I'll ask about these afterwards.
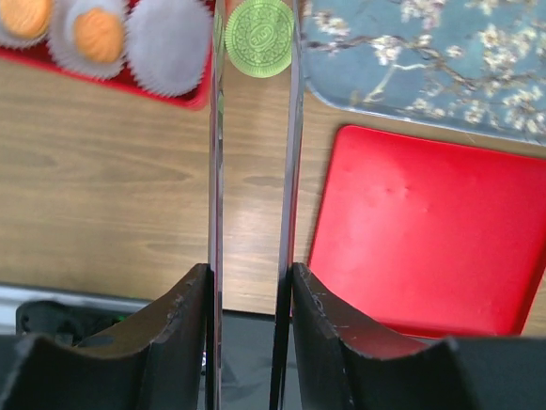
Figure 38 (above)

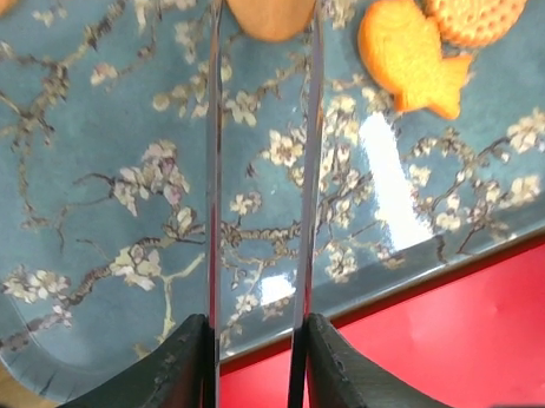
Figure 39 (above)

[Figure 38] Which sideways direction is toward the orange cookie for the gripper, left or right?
Left.

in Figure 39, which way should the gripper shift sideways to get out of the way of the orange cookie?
Left.

